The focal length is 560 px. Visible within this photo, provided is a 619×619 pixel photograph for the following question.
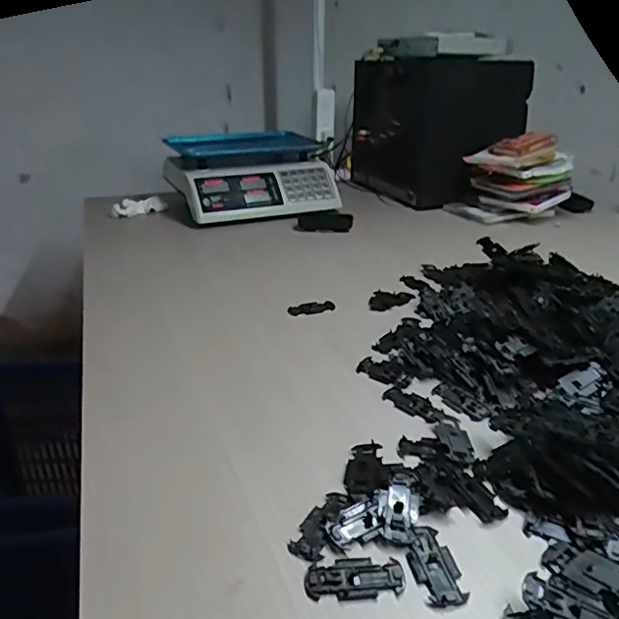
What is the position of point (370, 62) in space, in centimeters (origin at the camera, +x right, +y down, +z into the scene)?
(14.1, -56.8, 127.5)

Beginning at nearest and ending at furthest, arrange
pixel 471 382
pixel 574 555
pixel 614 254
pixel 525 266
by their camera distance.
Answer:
pixel 574 555 < pixel 471 382 < pixel 525 266 < pixel 614 254

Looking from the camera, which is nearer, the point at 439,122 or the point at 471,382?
the point at 471,382

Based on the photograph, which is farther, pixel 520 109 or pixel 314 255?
pixel 520 109

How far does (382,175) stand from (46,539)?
40.61 inches

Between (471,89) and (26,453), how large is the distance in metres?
1.307

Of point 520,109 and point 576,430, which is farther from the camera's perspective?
point 520,109

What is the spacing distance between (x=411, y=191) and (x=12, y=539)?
1.010 m

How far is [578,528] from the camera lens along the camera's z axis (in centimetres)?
39.5

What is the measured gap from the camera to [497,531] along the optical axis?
416 millimetres

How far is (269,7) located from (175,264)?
36.05 inches

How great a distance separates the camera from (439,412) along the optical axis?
0.546 m

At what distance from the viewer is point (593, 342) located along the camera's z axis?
590 millimetres

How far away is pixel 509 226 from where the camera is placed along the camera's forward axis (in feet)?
3.689

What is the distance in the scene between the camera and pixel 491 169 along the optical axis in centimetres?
112.4

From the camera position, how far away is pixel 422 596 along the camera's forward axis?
0.365 meters

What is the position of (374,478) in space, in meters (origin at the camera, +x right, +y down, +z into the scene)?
(0.054, 0.139, 0.455)

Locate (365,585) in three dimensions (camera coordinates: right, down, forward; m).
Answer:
(0.037, 0.184, 0.371)

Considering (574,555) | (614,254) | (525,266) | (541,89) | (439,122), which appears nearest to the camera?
(574,555)

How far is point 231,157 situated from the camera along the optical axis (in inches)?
46.38

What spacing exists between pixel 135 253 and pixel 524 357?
0.861 m

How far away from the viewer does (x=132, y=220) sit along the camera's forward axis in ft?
3.905

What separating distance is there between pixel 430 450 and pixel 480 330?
0.640ft
